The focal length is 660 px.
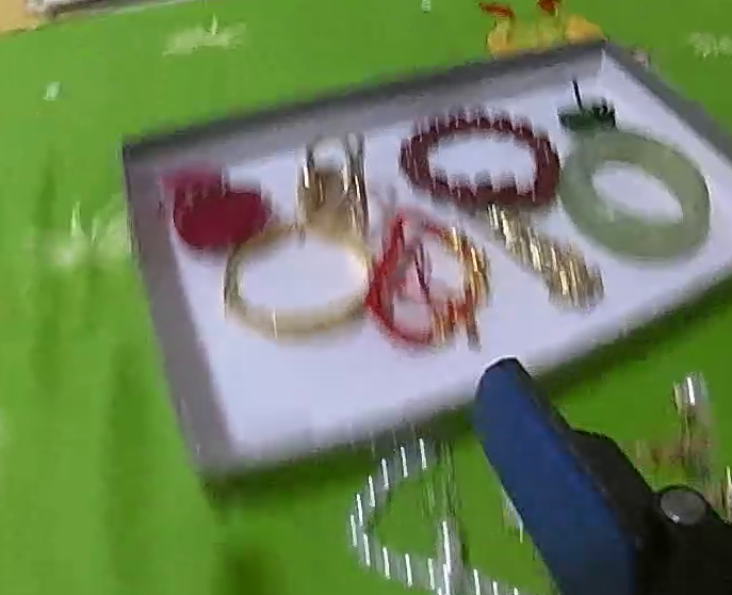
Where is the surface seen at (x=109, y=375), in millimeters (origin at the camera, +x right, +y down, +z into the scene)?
(-96, 32, 237)

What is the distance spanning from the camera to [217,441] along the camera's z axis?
0.221m

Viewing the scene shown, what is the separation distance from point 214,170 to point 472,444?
0.584 ft

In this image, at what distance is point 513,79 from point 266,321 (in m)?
0.206

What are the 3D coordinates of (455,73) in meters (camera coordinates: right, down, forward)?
(0.051, -0.116, 0.335)

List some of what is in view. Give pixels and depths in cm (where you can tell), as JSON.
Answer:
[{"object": "gold bangle", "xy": [297, 286]}, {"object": "sparkling chain", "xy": [434, 563]}, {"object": "green cloth", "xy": [18, 446], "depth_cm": 21.2}, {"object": "grey-rimmed white tray", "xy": [178, 296], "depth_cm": 25.9}, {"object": "green bangle", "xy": [636, 197]}, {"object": "red bead bracelet", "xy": [482, 160]}]

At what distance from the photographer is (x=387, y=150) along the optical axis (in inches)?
12.90

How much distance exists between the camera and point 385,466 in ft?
0.718

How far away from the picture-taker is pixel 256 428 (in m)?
0.225

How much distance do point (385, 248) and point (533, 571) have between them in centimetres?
14.0

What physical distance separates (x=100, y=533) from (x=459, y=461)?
0.401 feet

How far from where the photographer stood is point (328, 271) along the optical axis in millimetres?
274

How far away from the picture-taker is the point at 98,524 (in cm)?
19.8

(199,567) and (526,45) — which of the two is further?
(526,45)

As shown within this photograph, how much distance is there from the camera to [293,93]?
1.208ft

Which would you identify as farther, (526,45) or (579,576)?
(526,45)

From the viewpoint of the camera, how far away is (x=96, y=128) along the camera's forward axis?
1.122ft
